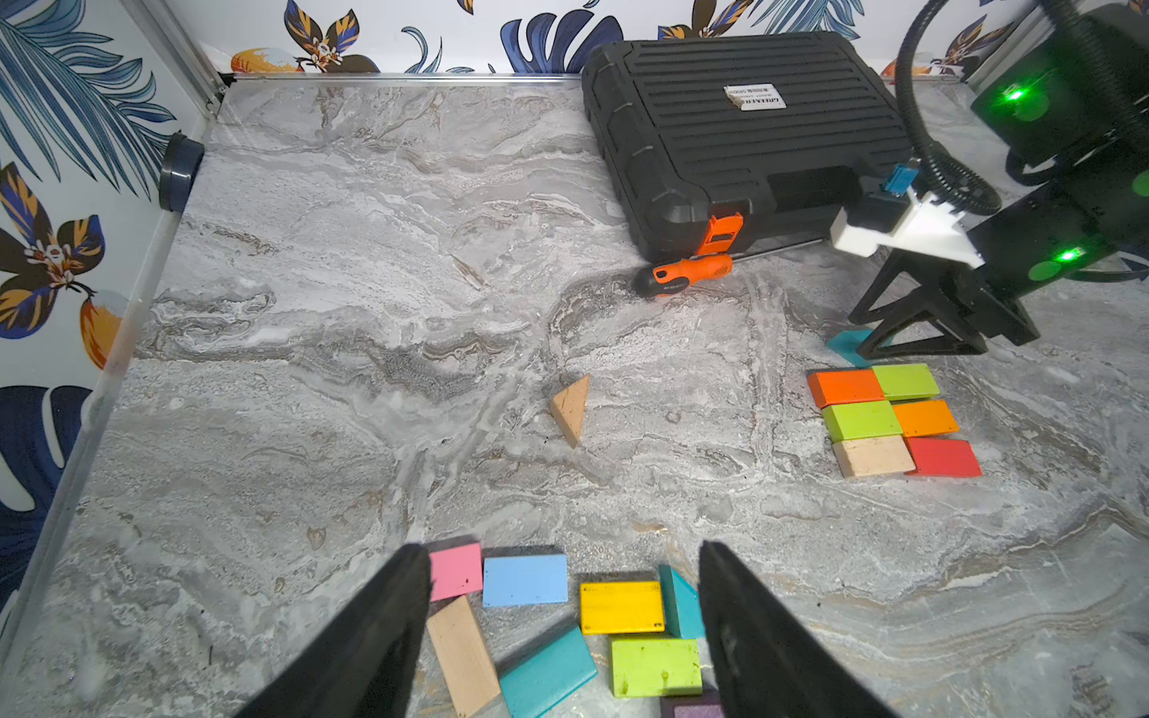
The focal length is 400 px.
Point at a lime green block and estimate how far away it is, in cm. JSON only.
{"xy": [656, 664], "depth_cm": 27.2}
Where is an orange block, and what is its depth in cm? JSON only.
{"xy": [835, 387], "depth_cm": 37.7}
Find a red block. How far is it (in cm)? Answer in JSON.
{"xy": [943, 457], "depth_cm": 35.5}
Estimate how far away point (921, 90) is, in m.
0.672
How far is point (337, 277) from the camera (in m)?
0.400
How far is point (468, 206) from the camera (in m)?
0.454
